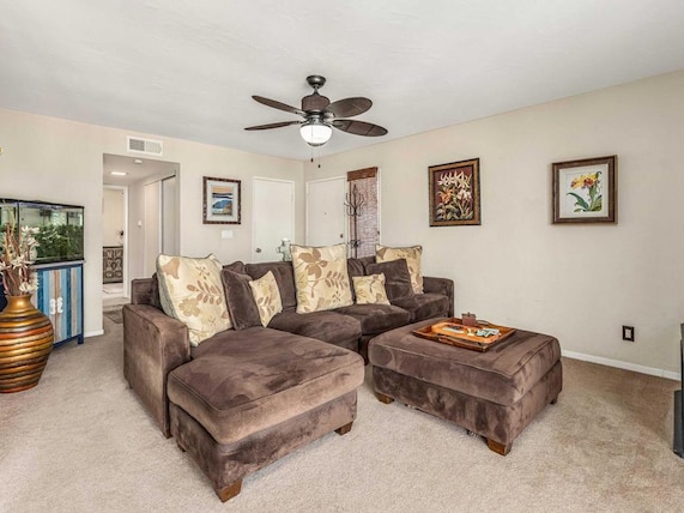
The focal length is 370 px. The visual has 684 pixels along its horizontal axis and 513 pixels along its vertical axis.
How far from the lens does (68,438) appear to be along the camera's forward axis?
6.88 ft

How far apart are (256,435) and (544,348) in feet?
5.50

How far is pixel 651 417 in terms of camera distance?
2.20 m

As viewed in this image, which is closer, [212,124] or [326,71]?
[326,71]

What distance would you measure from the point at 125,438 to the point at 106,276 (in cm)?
744

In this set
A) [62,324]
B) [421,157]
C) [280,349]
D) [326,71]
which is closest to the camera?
[280,349]

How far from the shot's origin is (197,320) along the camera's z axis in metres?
2.28

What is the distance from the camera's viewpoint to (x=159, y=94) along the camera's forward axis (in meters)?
3.31

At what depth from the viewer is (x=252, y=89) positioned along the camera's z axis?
125 inches

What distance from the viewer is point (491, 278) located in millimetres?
3902

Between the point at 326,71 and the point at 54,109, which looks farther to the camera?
the point at 54,109

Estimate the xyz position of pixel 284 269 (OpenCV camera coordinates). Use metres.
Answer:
(-0.53, 0.12, 3.43)

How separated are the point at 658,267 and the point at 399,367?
91.9 inches

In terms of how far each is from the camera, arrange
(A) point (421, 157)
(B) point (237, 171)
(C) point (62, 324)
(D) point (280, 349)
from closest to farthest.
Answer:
(D) point (280, 349)
(C) point (62, 324)
(A) point (421, 157)
(B) point (237, 171)

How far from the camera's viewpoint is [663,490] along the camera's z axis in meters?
1.57

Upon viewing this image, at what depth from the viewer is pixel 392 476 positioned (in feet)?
5.61

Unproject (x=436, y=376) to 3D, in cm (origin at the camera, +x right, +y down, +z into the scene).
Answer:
(53, 67, 205)

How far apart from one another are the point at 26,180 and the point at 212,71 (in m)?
2.46

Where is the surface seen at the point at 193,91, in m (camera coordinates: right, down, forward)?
(-1.28, -1.43, 3.25)

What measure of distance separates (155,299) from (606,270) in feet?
11.9

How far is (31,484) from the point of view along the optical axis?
5.59 feet

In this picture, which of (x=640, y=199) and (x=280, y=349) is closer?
(x=280, y=349)

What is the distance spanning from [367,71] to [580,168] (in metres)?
2.08
